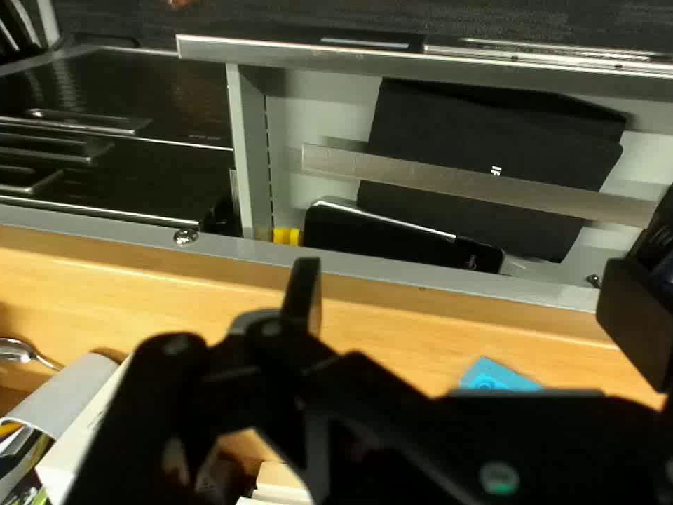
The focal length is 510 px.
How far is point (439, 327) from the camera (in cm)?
39.4
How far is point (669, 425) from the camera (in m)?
0.08
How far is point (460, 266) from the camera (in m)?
0.50
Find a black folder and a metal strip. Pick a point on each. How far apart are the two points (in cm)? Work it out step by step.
Black folder: pixel (479, 125), depth ≈ 42.3 cm
Metal strip: pixel (444, 179), depth ≈ 45.2 cm
Offset in the image plane ≈ 4.7 cm
Depth offset = 45.2 - 42.3 = 2.9 cm
Straight-line distance = √(offset in the image plane² + depth offset²) = √(4.7² + 2.9²) = 5.5 cm
